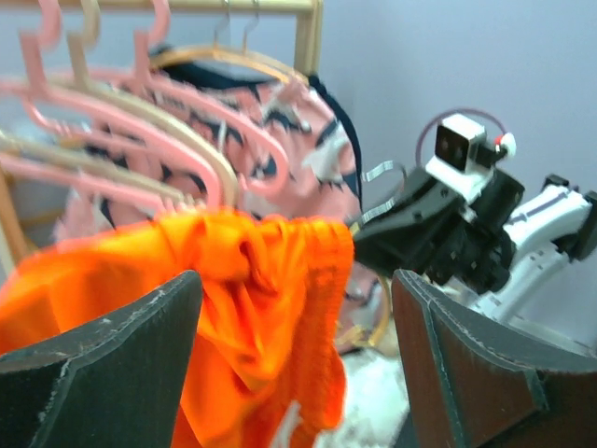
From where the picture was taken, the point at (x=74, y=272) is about 9 inches away.
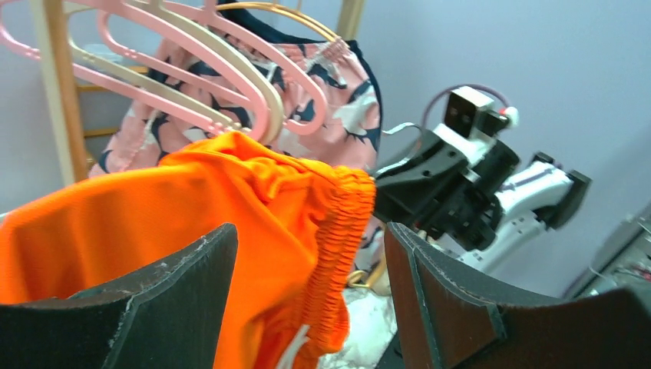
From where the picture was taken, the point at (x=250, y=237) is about 9 inches away.
